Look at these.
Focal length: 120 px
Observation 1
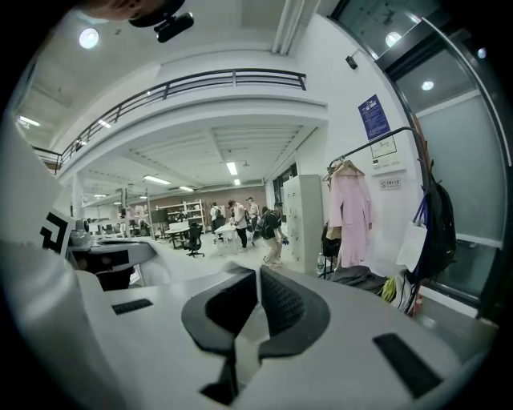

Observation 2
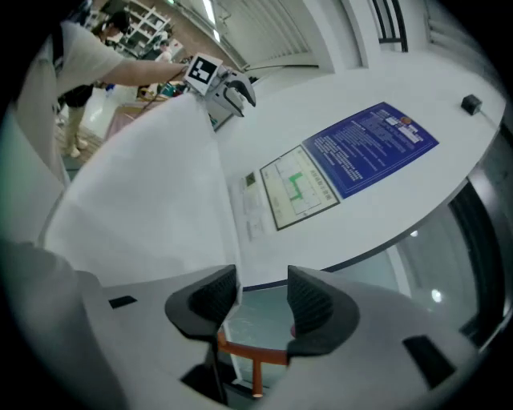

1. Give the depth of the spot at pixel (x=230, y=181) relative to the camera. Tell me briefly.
Roughly 0.65 metres from the viewpoint.
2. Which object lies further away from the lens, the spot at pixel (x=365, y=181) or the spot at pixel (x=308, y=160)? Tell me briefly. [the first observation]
The spot at pixel (x=308, y=160), it's more distant.
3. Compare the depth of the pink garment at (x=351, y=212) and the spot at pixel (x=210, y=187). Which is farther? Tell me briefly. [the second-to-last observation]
The spot at pixel (x=210, y=187) lies farther out.
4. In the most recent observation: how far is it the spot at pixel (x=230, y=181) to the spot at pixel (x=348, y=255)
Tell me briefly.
roughly 0.61 metres
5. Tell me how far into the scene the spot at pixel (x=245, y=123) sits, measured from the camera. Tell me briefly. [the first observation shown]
I'd say 1.65 metres.
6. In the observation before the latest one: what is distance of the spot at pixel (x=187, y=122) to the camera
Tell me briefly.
Roughly 1.35 metres from the viewpoint.
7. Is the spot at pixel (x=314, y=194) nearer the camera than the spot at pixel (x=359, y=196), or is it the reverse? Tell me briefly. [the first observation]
The spot at pixel (x=359, y=196) is in front.
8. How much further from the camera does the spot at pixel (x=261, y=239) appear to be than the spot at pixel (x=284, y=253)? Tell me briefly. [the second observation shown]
About 0.06 metres.
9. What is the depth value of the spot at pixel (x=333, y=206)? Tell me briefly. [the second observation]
It's about 0.32 metres away.
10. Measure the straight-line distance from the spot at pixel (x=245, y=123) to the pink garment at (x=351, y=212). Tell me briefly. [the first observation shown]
Around 1.85 metres.
